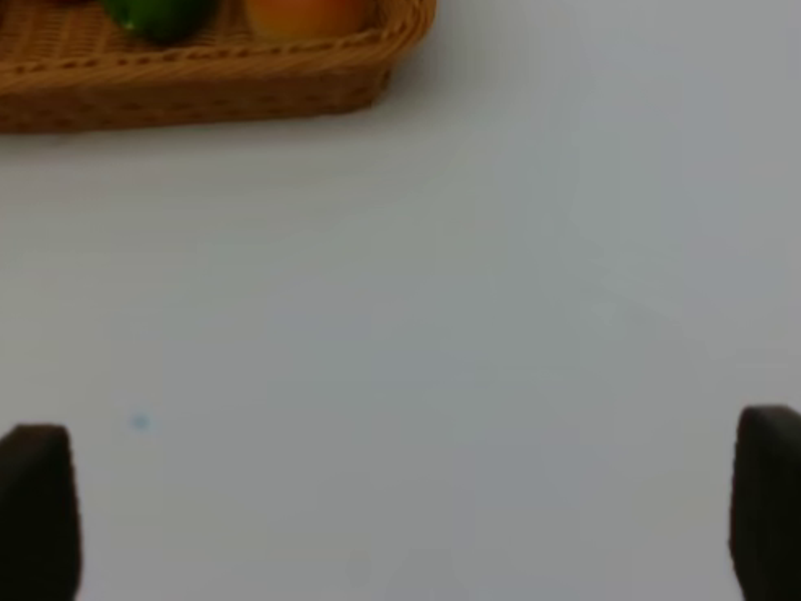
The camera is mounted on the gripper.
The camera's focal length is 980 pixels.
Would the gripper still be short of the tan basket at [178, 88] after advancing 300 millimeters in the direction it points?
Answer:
yes
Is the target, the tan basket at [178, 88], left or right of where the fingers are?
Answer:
left
